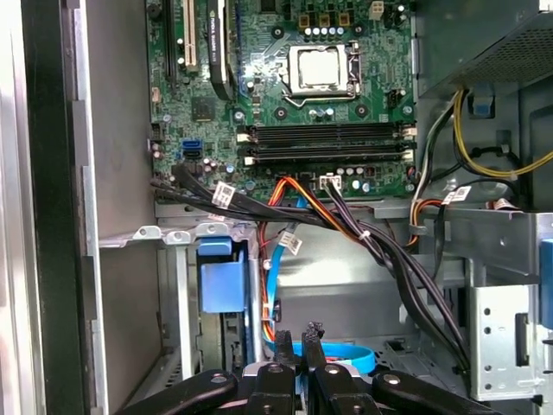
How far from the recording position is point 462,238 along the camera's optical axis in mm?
246

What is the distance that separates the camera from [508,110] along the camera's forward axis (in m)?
0.330

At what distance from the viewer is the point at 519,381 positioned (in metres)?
0.178

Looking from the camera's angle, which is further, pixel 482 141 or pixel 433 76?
pixel 482 141

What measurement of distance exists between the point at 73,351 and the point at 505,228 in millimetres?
242

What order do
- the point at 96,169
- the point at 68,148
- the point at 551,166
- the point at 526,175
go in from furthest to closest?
the point at 526,175
the point at 551,166
the point at 96,169
the point at 68,148

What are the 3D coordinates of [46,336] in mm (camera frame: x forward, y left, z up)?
(162, 110, -60)

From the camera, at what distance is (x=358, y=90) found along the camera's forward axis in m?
0.313

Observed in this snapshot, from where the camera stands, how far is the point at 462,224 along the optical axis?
0.245 metres

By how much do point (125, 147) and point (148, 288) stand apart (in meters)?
0.123

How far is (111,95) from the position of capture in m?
0.242

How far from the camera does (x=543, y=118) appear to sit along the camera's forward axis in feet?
0.993

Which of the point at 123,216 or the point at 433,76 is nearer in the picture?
the point at 123,216

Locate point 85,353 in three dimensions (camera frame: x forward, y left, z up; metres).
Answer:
(0.165, 0.093, -0.069)

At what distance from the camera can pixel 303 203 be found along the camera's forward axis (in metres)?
0.281

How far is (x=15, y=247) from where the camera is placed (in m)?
0.334

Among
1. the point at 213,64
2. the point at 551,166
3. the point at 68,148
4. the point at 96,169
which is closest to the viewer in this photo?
the point at 68,148

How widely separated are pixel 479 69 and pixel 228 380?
0.278m

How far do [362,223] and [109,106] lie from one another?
0.208m

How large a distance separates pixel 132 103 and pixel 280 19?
15.5cm

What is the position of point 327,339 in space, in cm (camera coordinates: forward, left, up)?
(33.1, -4.9, -12.4)

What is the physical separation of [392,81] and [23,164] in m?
0.365
